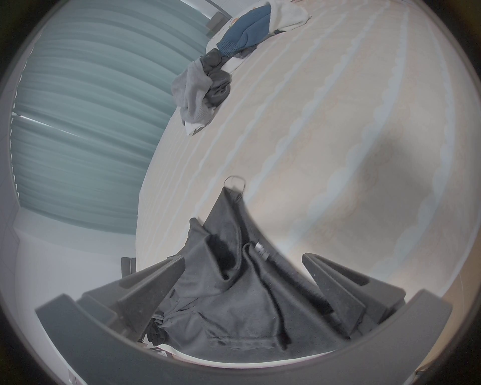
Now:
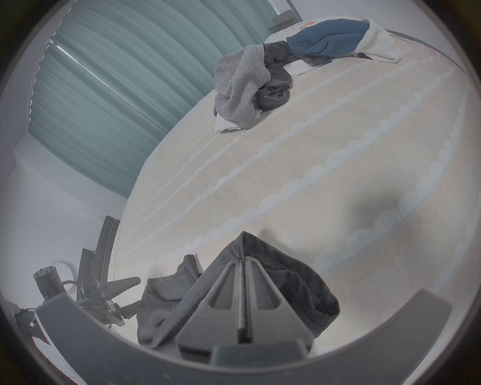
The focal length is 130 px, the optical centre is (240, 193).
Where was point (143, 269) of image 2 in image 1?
hidden
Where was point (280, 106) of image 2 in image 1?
[225, 98]
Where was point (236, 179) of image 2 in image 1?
[209, 156]
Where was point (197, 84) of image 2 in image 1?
[161, 108]
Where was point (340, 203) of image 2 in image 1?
[266, 133]
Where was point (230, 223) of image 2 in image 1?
[212, 181]
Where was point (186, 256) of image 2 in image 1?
[190, 221]
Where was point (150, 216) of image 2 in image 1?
[160, 223]
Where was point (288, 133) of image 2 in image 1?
[232, 112]
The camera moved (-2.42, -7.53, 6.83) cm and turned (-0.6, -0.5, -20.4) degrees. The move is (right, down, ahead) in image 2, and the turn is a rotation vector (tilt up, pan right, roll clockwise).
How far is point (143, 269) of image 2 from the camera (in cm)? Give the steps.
Same point in image 1: hidden, so can't triangulate
Depth by eye: about 24.8 cm
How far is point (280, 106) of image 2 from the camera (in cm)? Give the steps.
Same point in image 1: (225, 98)
Lens distortion: too large to triangulate
Depth by eye: about 21.1 cm
